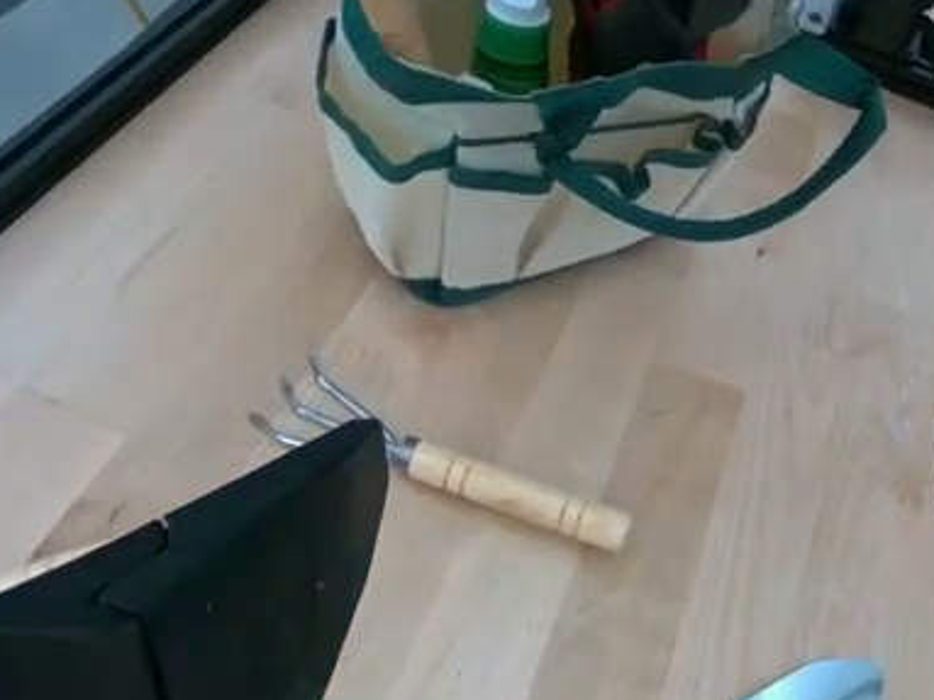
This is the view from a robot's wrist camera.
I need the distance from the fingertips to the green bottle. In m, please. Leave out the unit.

0.260

